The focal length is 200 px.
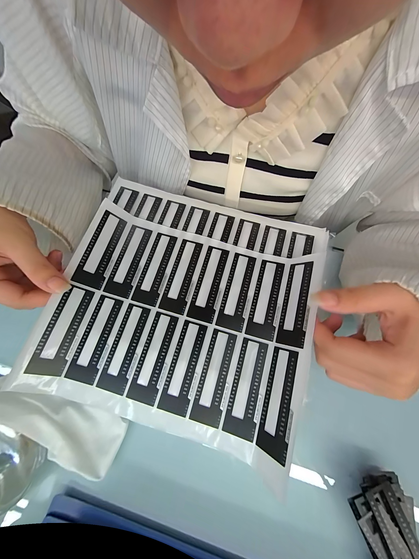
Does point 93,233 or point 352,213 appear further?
point 352,213

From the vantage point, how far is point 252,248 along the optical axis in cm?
23.9

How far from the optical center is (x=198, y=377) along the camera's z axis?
19.7cm

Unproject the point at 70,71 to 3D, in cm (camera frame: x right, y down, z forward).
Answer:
(-13.8, -20.7, 20.3)

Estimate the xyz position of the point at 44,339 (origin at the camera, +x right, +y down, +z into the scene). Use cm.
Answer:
(-15.6, 5.7, 18.8)

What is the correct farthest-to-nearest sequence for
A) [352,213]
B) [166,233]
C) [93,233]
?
[352,213] → [166,233] → [93,233]

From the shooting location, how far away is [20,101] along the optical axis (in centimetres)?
25.7

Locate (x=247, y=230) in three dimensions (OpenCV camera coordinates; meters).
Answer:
(0.046, -0.059, 0.246)

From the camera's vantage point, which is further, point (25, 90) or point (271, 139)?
point (25, 90)

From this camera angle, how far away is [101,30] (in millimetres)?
143

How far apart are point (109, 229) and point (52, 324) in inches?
4.48

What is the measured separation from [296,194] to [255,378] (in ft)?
0.74

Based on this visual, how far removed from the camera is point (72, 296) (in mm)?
204

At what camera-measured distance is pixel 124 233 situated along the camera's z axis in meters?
0.24

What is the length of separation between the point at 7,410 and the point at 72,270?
15.2 centimetres

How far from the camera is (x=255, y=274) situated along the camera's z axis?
228 mm

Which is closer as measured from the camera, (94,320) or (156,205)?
(94,320)

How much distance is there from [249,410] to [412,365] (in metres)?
0.13

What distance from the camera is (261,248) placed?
0.24 m

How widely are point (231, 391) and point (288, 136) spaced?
0.26 m

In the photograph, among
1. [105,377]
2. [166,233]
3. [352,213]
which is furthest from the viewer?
[352,213]

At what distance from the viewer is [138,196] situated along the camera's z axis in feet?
0.86

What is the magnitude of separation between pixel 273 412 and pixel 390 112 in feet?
0.86
